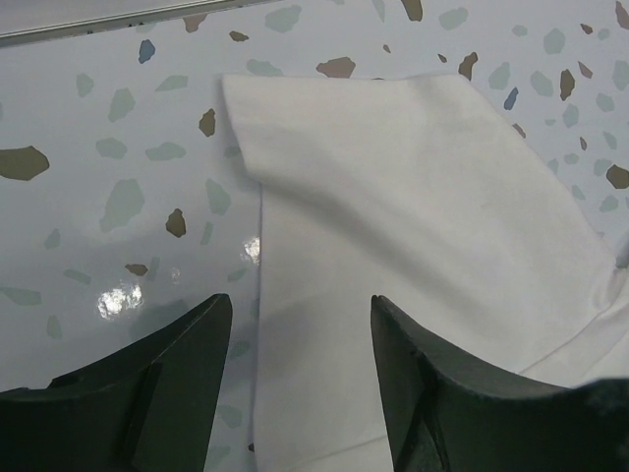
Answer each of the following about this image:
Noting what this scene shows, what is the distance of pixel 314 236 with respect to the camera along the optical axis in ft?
0.62

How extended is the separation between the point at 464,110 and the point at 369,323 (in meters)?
0.13

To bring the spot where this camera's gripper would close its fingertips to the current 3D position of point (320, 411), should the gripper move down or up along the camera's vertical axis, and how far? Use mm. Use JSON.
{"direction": "down", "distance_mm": 59}

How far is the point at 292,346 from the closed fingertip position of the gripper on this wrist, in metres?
0.04

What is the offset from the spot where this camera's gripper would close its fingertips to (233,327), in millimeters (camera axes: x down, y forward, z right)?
(16, 27, -32)

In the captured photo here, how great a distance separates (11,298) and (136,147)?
0.08 meters

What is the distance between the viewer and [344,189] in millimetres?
194

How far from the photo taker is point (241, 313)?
0.18 metres

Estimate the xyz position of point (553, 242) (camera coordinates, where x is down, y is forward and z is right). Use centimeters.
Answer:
(0.2, 23.0, 14.1)

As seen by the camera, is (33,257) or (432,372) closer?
(432,372)

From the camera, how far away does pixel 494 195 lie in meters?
0.22

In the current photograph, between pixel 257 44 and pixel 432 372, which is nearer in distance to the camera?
pixel 432 372

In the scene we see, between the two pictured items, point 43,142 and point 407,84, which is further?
point 407,84

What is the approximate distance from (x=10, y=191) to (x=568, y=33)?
318 millimetres

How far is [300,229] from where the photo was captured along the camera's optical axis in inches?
7.34

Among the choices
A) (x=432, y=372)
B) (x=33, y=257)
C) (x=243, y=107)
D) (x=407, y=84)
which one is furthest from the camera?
(x=407, y=84)

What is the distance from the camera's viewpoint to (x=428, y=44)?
21.3 centimetres

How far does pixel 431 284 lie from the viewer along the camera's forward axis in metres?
0.20

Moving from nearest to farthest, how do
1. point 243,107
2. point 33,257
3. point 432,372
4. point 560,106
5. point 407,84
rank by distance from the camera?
1. point 432,372
2. point 33,257
3. point 243,107
4. point 407,84
5. point 560,106

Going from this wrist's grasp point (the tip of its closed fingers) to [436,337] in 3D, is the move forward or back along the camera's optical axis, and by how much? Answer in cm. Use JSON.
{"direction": "back", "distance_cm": 4.9}

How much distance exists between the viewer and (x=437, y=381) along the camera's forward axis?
0.07 m

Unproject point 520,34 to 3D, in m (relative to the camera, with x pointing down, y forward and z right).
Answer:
(-0.125, 0.232, 0.122)

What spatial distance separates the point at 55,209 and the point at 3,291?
0.04 meters

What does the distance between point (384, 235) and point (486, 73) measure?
11.7 centimetres

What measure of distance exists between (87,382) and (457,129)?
8.17 inches

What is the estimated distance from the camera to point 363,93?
0.20 m

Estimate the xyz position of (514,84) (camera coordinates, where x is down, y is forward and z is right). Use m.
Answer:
(-0.093, 0.228, 0.116)
